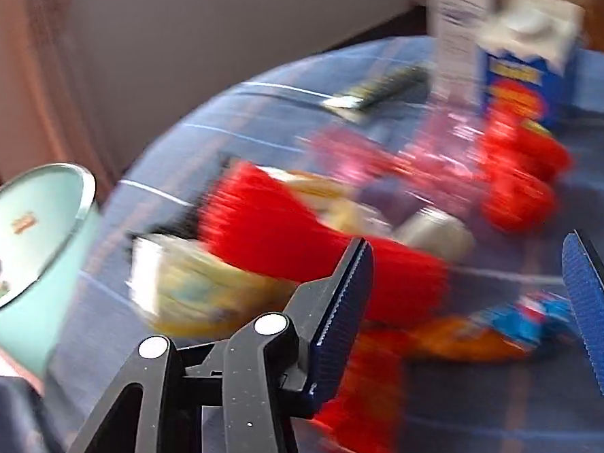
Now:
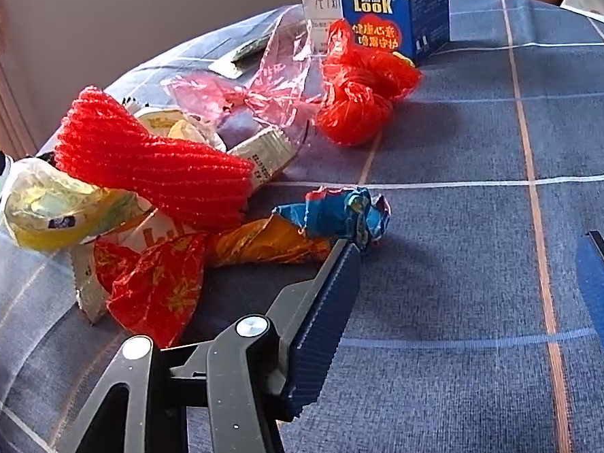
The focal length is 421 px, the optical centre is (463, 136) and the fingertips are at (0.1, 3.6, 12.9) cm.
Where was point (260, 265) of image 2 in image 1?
[449, 361]
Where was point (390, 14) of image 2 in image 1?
[535, 85]
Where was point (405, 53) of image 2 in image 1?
[549, 127]
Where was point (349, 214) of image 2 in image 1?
[557, 326]
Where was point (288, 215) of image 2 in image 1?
[492, 324]
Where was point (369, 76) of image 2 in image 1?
[533, 163]
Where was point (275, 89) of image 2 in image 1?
[435, 166]
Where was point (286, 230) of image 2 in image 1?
[482, 334]
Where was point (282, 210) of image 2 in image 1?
[486, 317]
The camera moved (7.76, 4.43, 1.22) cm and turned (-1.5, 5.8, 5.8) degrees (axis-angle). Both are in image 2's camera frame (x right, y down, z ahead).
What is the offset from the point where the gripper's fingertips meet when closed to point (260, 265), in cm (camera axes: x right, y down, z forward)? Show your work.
Same point in image 1: (449, 361)
Lens distortion: too large to triangulate
Depth ~ 16.7 cm
Right of the camera ~ -9.1 cm
Down from the camera ~ 5.8 cm
Offset = (right, down, depth) - fingertips = (-9.1, 5.8, 16.7) - (0.1, 3.6, 12.9) = (-9.2, 2.2, 3.8) cm
Between the fingers? no
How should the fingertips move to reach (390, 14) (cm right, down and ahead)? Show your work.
Same point in image 1: (535, 85)
Lens distortion: small
Without the rotation = (535, 85) rotated by (1.5, -5.8, -5.8) degrees = (486, 70)
Parallax in x = 486 - 390 = 96 px
Pixels from centre = 486 - 463 = 23 px
Depth = (focal length * move right - pixels from centre * move ahead) / parallax = (421 * 7.76 - 23 * 1.22) / 96 = (3266.96 - 28.06) / 96 = 3238.9 / 96 = 33.7 cm
Right of the camera ~ -6.2 cm
Down from the camera ~ -10.2 cm
Offset = (right, down, depth) - fingertips = (-6.2, -10.2, 33.7) - (0.1, 3.6, 12.9) = (-6.3, -13.8, 20.8) cm
Between the fingers? no
